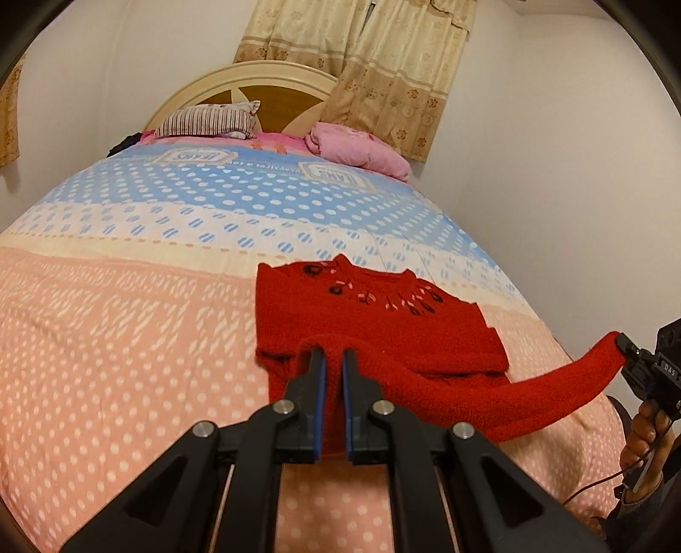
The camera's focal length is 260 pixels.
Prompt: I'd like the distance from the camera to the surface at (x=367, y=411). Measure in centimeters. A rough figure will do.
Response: Roughly 7 centimeters.

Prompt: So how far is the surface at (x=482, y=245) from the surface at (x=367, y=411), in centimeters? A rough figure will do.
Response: Close to 209 centimeters.

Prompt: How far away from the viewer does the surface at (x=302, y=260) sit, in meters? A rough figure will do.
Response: Somewhere near 0.45 meters.

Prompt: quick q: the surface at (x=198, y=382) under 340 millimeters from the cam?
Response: yes

